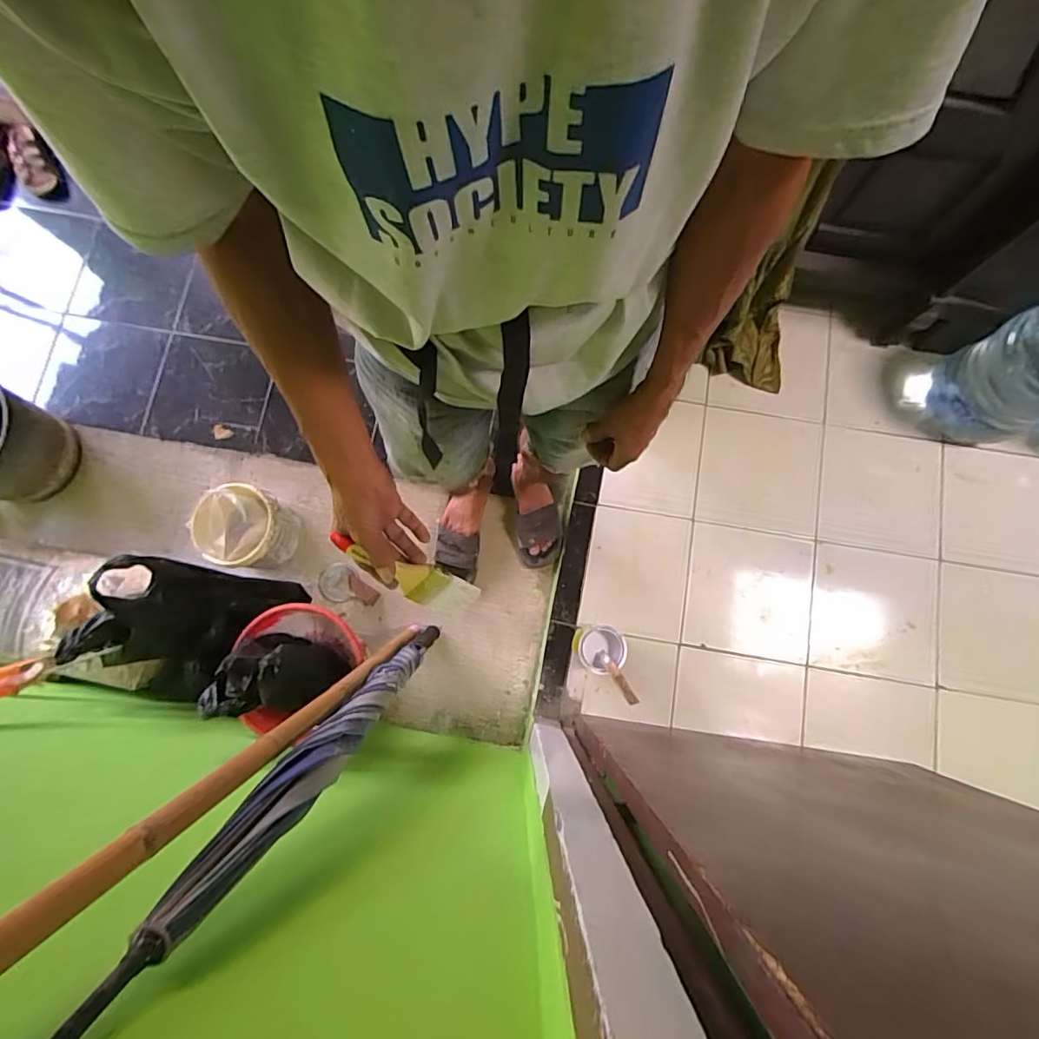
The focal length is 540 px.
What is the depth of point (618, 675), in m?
1.139
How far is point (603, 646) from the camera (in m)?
1.198
